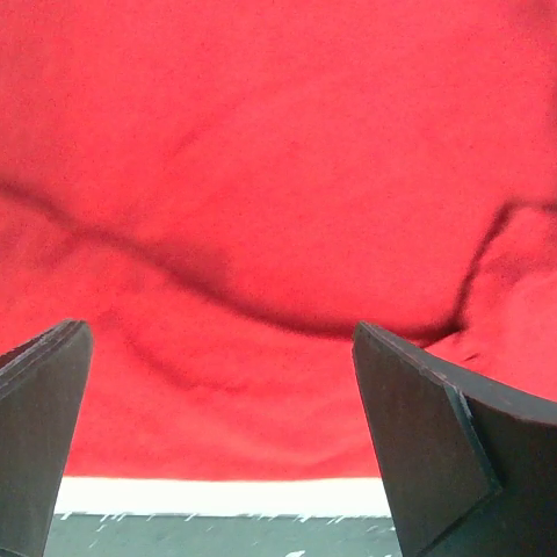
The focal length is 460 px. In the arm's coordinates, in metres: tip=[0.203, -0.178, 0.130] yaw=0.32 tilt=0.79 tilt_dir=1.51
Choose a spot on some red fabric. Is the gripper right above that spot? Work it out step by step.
Red fabric: at (221, 180)
Where the gripper would land: (153, 285)
Error right in the image ≈ 0.040 m
Error up in the image ≈ 0.057 m
Image right, in the arm's axes = (cos(yaw), sin(yaw)) = (cos(0.32), sin(0.32)) = (0.949, 0.315)
Image up, in the arm's axes = (-sin(yaw), cos(yaw)) = (-0.315, 0.949)
Move = error right * image right + error up * image up = 0.040 * (0.949, 0.315) + 0.057 * (-0.315, 0.949) = (0.020, 0.067) m
Goal = tip + move = (0.203, -0.178) + (0.020, 0.067) = (0.223, -0.111) m
Length of the move = sqrt(0.020^2 + 0.067^2) = 0.070 m
Lined up (within 0.02 m)? 0.070 >= 0.02, so no
